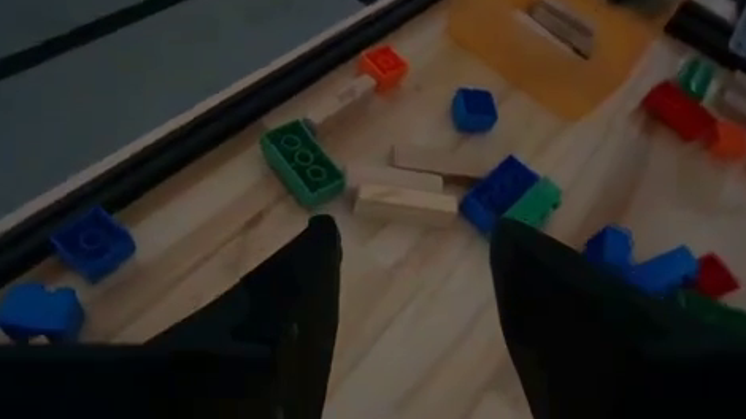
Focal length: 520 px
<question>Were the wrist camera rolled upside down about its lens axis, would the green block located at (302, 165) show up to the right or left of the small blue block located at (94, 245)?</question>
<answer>left</answer>
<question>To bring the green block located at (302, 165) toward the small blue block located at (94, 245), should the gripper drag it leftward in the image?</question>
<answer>yes</answer>
